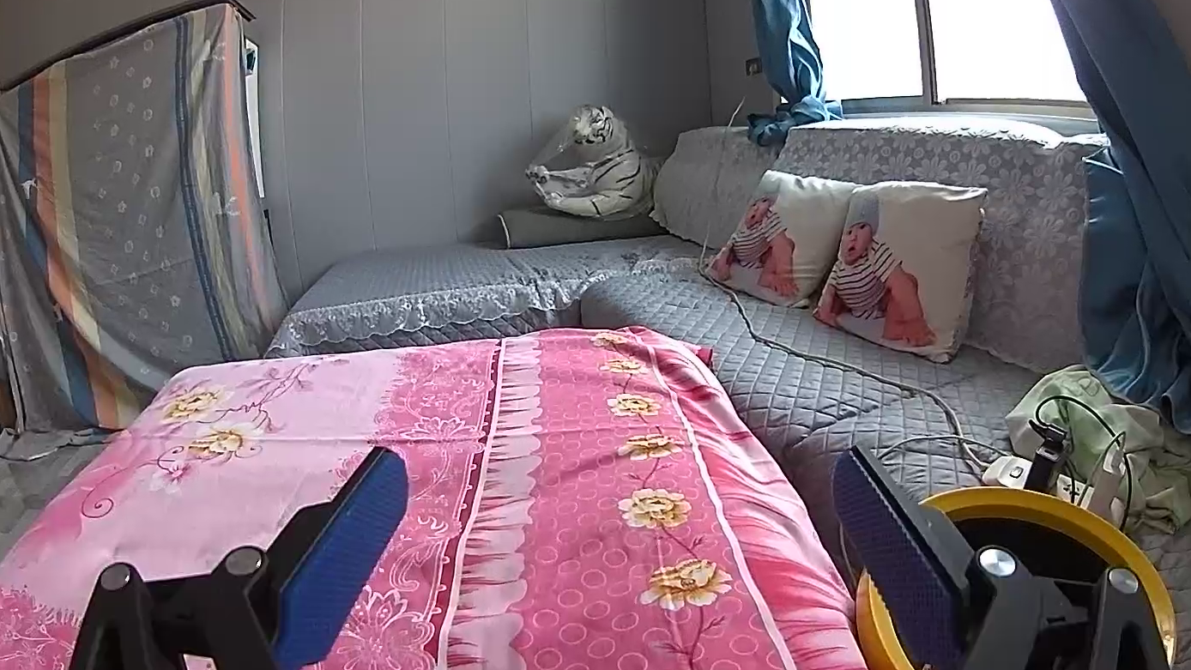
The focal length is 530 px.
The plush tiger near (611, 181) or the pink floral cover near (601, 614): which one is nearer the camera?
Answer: The pink floral cover sits closer.
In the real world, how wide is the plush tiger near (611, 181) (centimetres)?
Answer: I'd say 53.0 cm.
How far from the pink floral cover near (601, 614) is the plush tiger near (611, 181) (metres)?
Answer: That's roughly 2.196 m.
